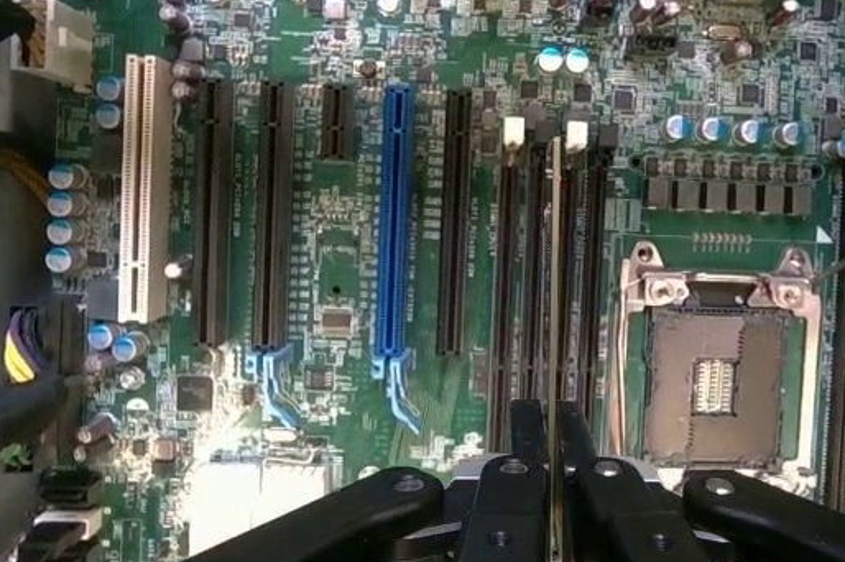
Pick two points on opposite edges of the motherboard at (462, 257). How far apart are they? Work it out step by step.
Actual size ≈ 27.3 cm
Edge pixels: (55, 272), (837, 244)
Apparent size = √((837 - 55)² + (272 - 244)²) = 783 px
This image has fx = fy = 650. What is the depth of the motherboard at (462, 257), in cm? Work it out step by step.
Distance = focal length × actual size / apparent size = 650 × 27.3 / 783 = 22.7 cm
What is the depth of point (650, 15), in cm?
22.1
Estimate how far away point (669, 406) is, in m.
0.229
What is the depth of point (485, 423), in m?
0.227
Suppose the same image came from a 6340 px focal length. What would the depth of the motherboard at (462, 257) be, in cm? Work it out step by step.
Distance = focal length × actual size / apparent size = 6340 × 27.3 / 783 = 221.0 cm
